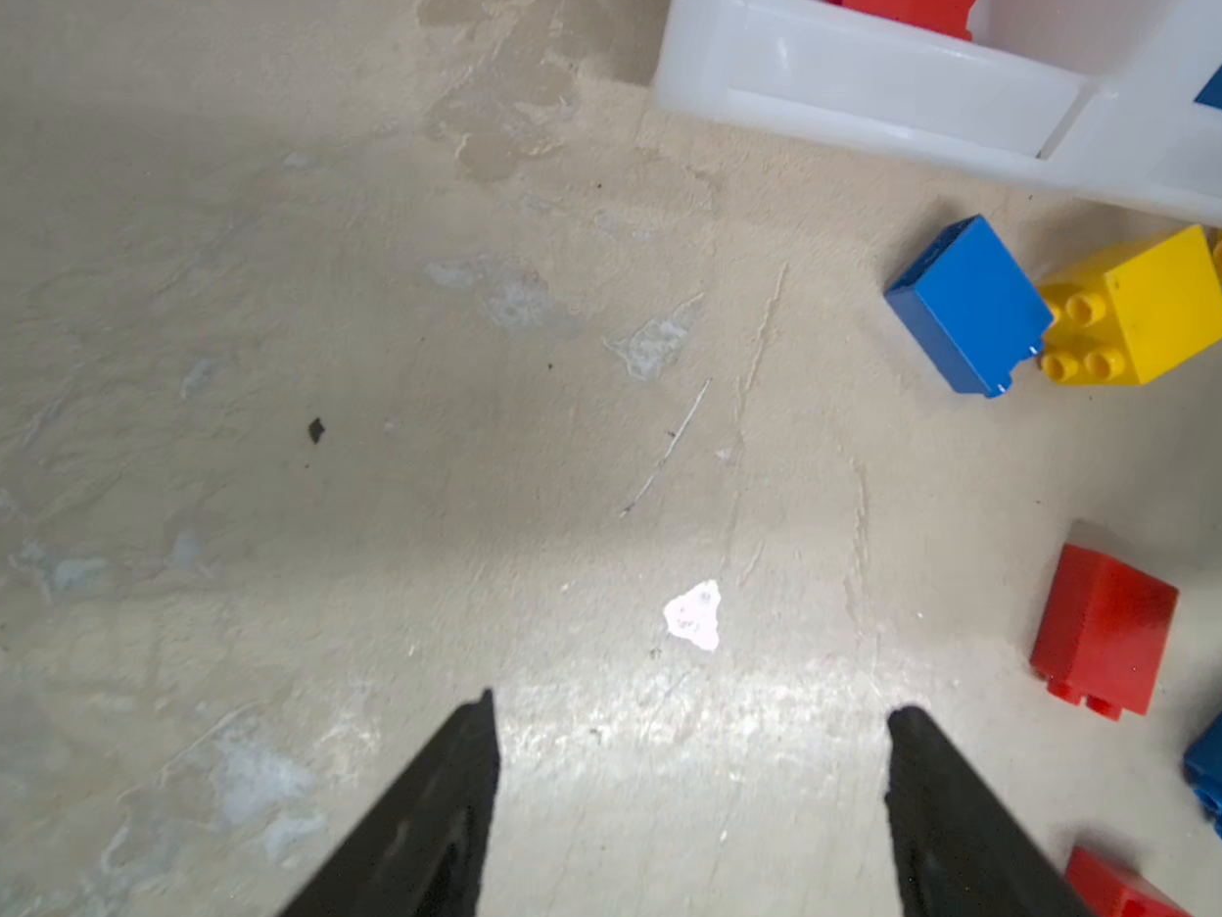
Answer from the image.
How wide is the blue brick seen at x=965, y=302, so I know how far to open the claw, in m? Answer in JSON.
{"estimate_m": 0.035}
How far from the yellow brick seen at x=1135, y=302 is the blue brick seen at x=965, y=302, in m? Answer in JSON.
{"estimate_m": 0.046}
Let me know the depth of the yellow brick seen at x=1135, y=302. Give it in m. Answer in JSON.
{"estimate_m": 0.184}
